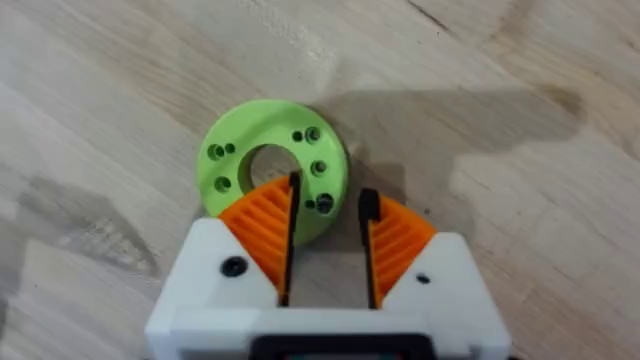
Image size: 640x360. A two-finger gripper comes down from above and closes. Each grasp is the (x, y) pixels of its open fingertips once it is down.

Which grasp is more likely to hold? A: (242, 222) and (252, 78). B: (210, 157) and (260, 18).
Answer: A

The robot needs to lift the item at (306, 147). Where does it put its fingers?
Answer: [[239, 88], [283, 170]]

